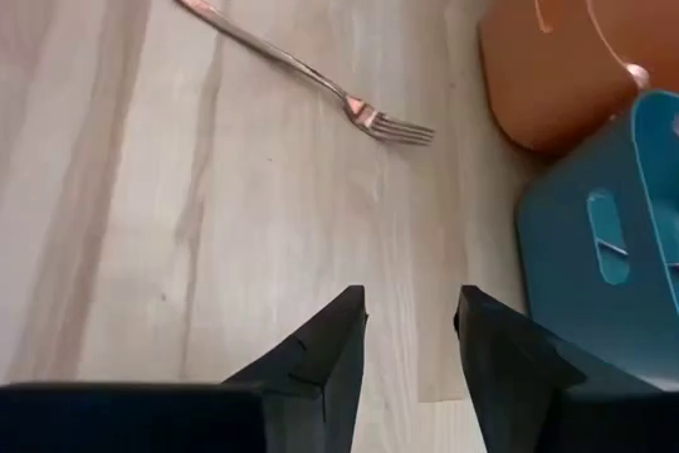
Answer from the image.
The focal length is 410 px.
If the photo were rotated 180 degrees, which side would the teal bin located at column 638, row 239 end up on, left or right? Left
Suppose two copies of the orange bin located at column 574, row 63 slid sideways at the same speed in opposite directions. Which way, right or left, is the one that exits the photo last going? Left
